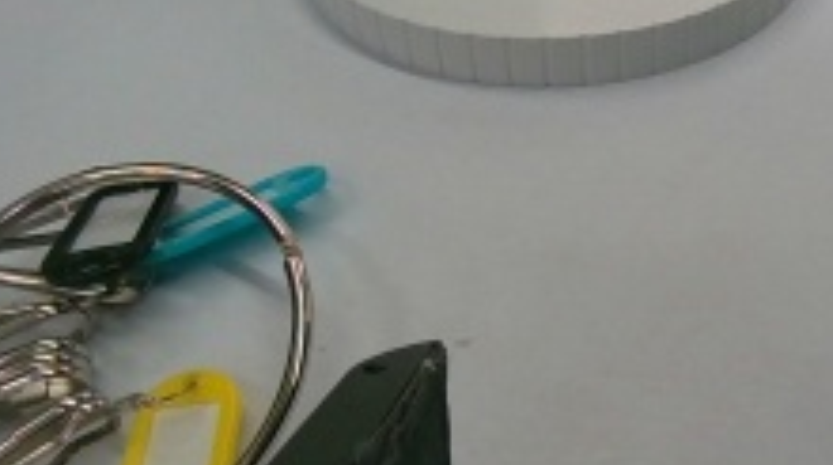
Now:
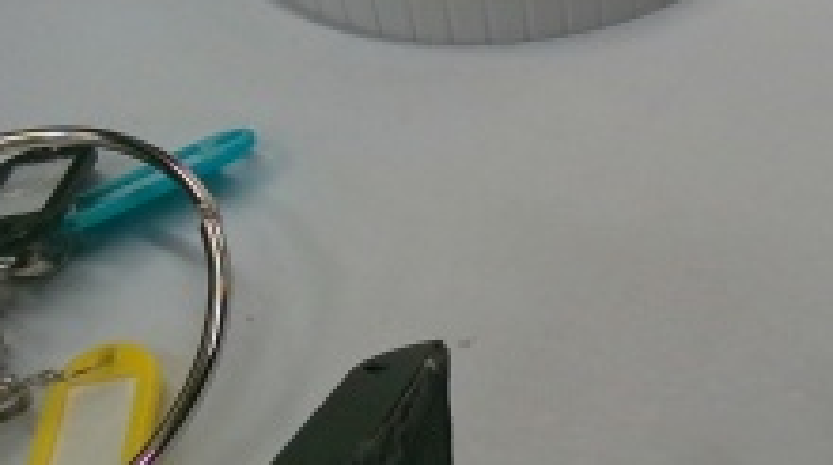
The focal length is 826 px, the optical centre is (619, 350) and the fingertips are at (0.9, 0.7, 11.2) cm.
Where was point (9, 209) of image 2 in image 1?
[102, 240]
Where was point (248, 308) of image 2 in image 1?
[320, 338]
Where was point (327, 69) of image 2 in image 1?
[393, 110]
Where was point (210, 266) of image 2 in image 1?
[293, 300]
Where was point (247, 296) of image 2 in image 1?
[320, 327]
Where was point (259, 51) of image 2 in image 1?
[328, 90]
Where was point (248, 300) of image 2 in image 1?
[320, 331]
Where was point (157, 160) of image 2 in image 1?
[235, 194]
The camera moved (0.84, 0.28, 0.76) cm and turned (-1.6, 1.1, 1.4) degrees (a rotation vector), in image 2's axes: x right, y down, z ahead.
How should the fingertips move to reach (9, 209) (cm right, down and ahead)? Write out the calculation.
Same point in image 1: (102, 240)
Lens distortion: small
With the camera's turn undone = (102, 240) rotated by (1.6, -1.1, -1.4) degrees = (75, 228)
Disparity in x = 75 − 9 = 66 px
Pixels from centre = 75 − 619 = -544 px
Depth = (focal length × move right − pixels from centre × move ahead) ÷ disparity = (826 × 0.84 − (-544) × 0.76) ÷ 66 = (693.84 − (-413.44)) ÷ 66 = 1107.28 ÷ 66 = 16.8 cm
Right of the camera ≈ -12.6 cm
Down from the camera ≈ -2.9 cm
Offset = (right, down, depth) − fingertips = (-12.6, -2.9, 16.8) − (0.9, 0.7, 11.2) = (-13.5, -3.6, 5.6) cm
Would the fingertips close on that exact spot? no
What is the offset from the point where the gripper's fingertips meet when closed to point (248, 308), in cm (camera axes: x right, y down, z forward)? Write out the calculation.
Same point in image 1: (320, 338)
Lens distortion: small
With the camera's turn undone = (320, 338) rotated by (1.6, -1.1, -1.4) degrees = (301, 322)
Disparity in x = 301 − 248 = 53 px
Pixels from centre = 301 − 619 = -318 px
Depth = (focal length × move right − pixels from centre × move ahead) ÷ disparity = (826 × 0.84 − (-318) × 0.76) ÷ 53 = (693.84 − (-241.68)) ÷ 53 = 935.52 ÷ 53 = 17.7 cm
Right of the camera = (x − centre x) × depth ÷ focal length = (248 − 619) × 17.7 ÷ 826 = -8.0 cm
Down from the camera = (y − centre y) × depth ÷ focal length = (308 − 350) × 17.7 ÷ 826 = -0.9 cm
Offset = (right, down, depth) − fingertips = (-8.0, -0.9, 17.7) − (0.9, 0.7, 11.2) = (-8.9, -1.6, 6.5) cm
Would the fingertips close on that exact spot? no
